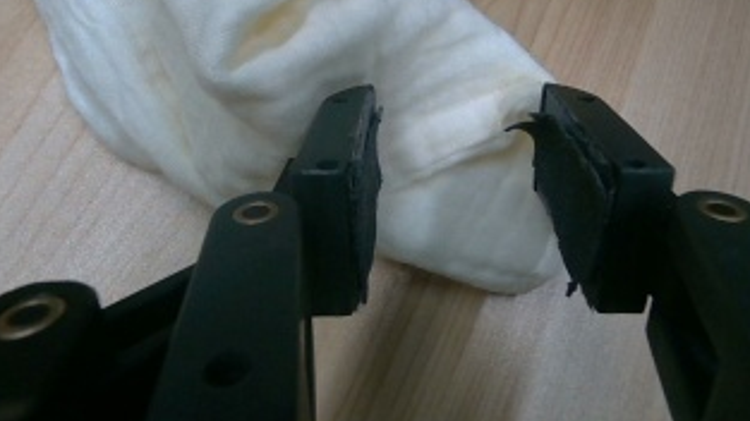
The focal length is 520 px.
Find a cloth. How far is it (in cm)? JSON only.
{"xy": [228, 10], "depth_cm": 8.0}
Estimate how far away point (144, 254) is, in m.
0.105
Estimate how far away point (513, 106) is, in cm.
9.9
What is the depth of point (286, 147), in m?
0.090
